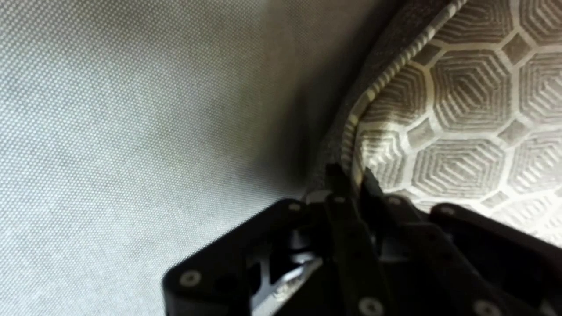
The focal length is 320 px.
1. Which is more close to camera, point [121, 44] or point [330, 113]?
point [121, 44]
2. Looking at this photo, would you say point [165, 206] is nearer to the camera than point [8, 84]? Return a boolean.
false
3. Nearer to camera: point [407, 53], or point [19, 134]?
point [19, 134]
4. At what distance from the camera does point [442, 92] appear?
17.4 centimetres
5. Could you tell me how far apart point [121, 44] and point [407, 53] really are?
13.0 centimetres
